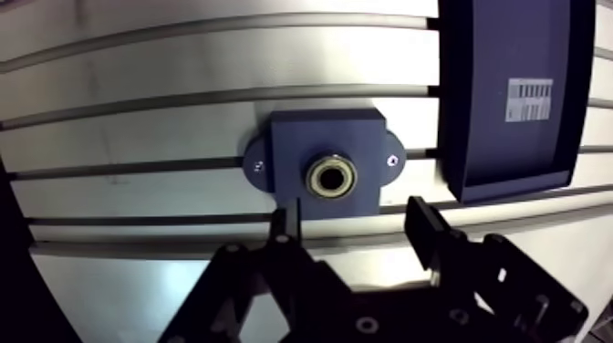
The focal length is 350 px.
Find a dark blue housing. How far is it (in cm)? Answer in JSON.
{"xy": [301, 137], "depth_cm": 22.2}
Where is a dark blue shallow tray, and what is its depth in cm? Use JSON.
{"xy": [506, 99], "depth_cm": 23.2}
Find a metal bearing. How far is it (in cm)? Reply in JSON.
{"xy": [331, 176], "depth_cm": 23.4}
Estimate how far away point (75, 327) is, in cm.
32.7
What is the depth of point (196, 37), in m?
0.21
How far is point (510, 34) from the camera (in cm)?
20.9
